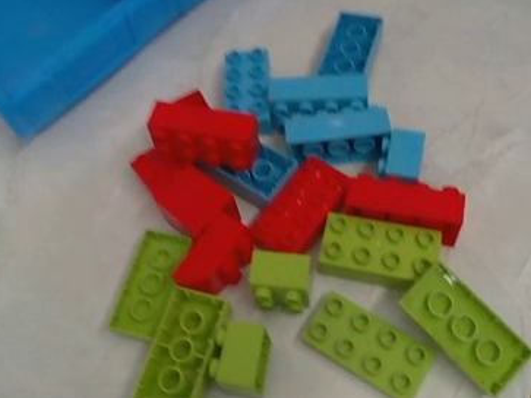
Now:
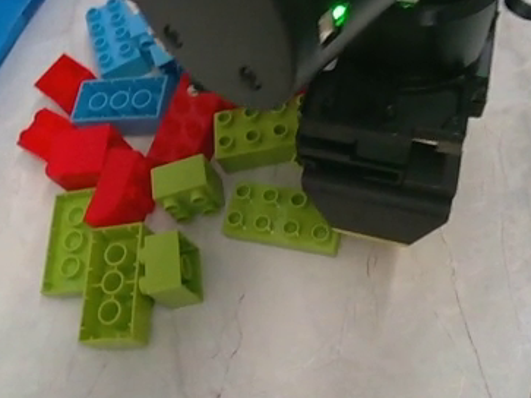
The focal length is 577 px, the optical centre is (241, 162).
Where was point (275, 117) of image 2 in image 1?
[392, 244]
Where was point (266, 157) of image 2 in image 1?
[371, 280]
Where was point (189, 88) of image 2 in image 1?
[312, 177]
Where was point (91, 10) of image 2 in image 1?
[233, 53]
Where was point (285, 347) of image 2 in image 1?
out of view
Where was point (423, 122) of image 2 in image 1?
moved
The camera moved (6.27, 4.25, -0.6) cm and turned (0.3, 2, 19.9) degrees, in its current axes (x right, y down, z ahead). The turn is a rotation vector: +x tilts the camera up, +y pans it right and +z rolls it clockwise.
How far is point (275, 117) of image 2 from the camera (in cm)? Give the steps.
Same point in image 1: (392, 244)
Lens distortion: small
With the camera's turn undone = (392, 244) rotated by (-0.3, -2, -19.9) degrees = (390, 194)
Disparity in x = 390 - 275 = 115 px
Pixels from centre = 390 - 241 = 149 px
Depth = (focal length · move right - pixels from centre · move ahead) / disparity = (577 · 6.27 - 149 · (-0.6)) / 115 = (3617.79 - (-89.4)) / 115 = 3707.19 / 115 = 32.2 cm
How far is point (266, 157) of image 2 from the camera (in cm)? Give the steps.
Same point in image 1: (371, 280)
Lens distortion: small
With the camera's turn undone = (371, 280) rotated by (-0.3, -2, -19.9) degrees = (383, 235)
Disparity in x = 383 - 266 = 117 px
Pixels from centre = 383 - 241 = 142 px
Depth = (focal length · move right - pixels from centre · move ahead) / disparity = (577 · 6.27 - 142 · (-0.6)) / 117 = (3617.79 - (-85.2)) / 117 = 3702.99 / 117 = 31.6 cm
